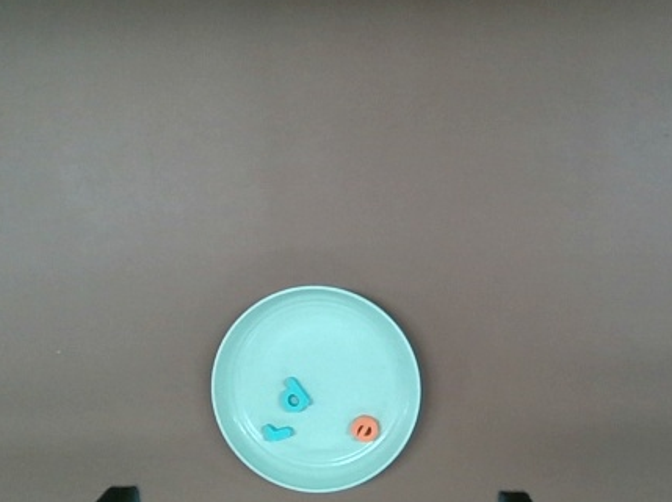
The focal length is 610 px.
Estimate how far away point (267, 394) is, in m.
0.595
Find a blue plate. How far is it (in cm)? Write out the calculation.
Location: (314, 360)
Opposite edges: (212, 389), (420, 389)
Apparent span = 420 − 212 = 208 px
True span ≈ 19.9 cm
Distance = focal length × true span ÷ apparent span = 610 × 19.9 ÷ 208 = 58.4 cm
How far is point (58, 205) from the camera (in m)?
0.603
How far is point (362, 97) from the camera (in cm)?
57.5
